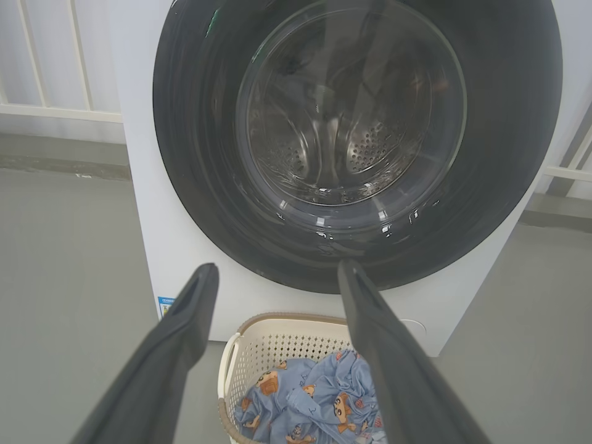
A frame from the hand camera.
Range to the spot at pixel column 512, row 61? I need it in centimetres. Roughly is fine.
32 cm.
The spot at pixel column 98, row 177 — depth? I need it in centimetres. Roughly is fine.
119 cm.
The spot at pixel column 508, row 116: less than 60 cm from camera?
Yes.
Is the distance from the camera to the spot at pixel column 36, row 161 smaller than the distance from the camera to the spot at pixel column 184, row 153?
No.
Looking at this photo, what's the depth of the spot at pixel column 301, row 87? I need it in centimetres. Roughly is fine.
40 cm.
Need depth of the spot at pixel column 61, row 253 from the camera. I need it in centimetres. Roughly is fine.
80 cm.
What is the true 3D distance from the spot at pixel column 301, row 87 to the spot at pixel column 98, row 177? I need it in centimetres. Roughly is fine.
113 cm.
